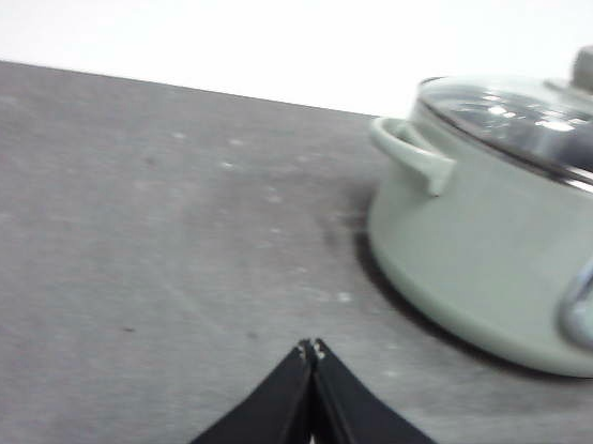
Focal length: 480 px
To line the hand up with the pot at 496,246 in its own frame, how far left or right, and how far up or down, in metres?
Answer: It's 0.110m right and 0.024m down in the gripper's frame.
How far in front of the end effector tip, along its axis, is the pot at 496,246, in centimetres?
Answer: The pot at 496,246 is 15.8cm ahead.
